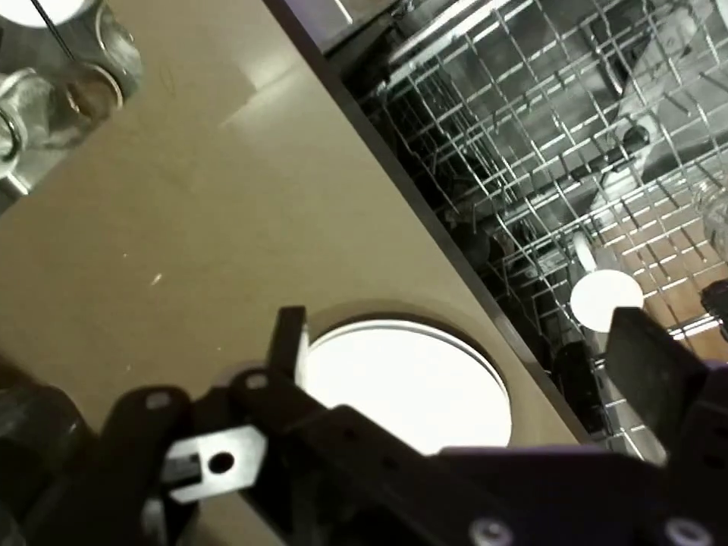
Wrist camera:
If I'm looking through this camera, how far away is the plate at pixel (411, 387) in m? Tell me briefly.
In this image, the depth of the plate at pixel (411, 387) is roughly 0.488 meters.

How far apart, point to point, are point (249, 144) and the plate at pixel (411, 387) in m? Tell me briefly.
Going straight from point (249, 144) to the plate at pixel (411, 387) covers 0.245 meters.

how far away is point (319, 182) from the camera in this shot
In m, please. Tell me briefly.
From where the picture was taken, point (319, 182) is about 0.427 meters away.

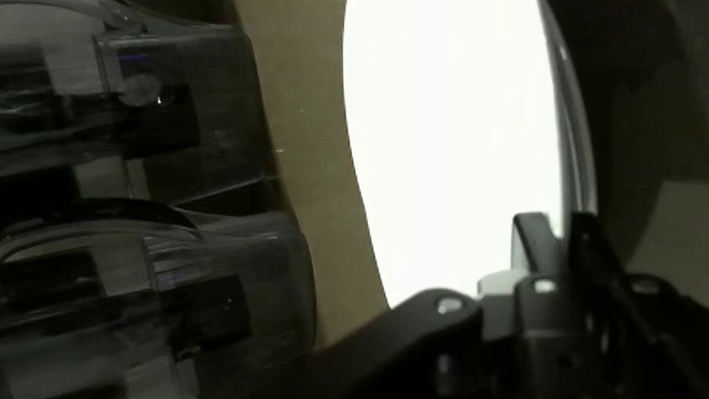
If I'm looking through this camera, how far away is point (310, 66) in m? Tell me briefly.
In this image, the depth of point (310, 66) is roughly 0.480 meters.

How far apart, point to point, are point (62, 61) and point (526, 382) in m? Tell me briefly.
Going straight from point (62, 61) to point (526, 382) covers 0.580 meters.

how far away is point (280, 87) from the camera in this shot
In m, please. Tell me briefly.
From where the picture was taken, point (280, 87) is about 0.568 meters away.

